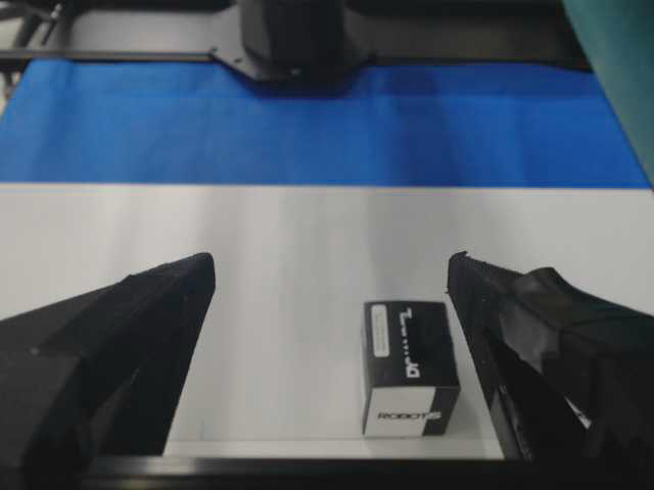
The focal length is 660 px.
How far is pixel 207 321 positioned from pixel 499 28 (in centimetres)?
61.7

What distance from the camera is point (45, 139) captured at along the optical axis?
68.5cm

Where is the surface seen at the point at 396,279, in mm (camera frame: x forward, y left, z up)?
(470, -52, -18)

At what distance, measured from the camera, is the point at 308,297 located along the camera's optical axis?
0.456 m

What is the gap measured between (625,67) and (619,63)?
11 millimetres

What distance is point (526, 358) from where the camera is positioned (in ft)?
0.381

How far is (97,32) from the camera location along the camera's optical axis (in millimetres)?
844

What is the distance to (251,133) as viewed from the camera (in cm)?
69.9

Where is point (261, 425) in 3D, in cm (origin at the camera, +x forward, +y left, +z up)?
(39.0, 3.6, -10.0)

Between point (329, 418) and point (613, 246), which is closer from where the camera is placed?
point (329, 418)

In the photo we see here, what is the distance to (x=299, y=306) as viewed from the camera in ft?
1.477

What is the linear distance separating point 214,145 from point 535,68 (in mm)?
399

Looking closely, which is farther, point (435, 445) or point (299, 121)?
point (299, 121)

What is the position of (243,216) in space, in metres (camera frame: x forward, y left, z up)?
(0.506, 0.060, 0.029)

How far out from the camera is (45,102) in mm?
729

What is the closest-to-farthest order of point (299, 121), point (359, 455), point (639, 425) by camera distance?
point (639, 425)
point (359, 455)
point (299, 121)

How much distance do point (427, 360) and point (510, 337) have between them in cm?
23.9

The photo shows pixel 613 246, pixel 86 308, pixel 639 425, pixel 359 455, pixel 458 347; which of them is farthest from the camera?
pixel 613 246

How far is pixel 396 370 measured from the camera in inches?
13.92

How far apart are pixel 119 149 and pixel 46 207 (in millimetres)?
181

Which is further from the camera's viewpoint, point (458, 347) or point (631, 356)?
point (458, 347)

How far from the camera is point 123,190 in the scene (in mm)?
523

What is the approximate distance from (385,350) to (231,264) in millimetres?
157
